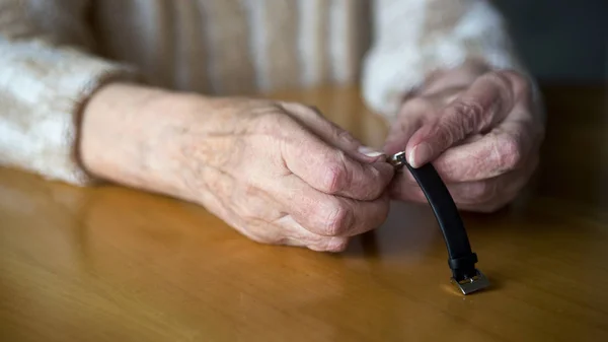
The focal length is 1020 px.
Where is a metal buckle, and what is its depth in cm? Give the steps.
Location: (472, 283)
Endpoints: (457, 286), (488, 280)
Size in the image = sqrt((488 - 457)**2 + (286 - 280)**2) = 32 px
Real size ~ 1.6 cm
Depth = focal length * real size / size in the image = 1020 * 1.6 / 32 = 51.0 cm
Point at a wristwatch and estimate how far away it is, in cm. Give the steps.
Location: (447, 226)
Endpoints: (404, 152), (478, 289)
Size in the image = sqrt((478 - 404)**2 + (289 - 152)**2) = 156 px
Real size ~ 7.7 cm
Depth = focal length * real size / size in the image = 1020 * 7.7 / 156 = 50.3 cm
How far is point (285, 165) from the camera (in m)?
0.515
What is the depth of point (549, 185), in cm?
62.8
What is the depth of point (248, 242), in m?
0.545
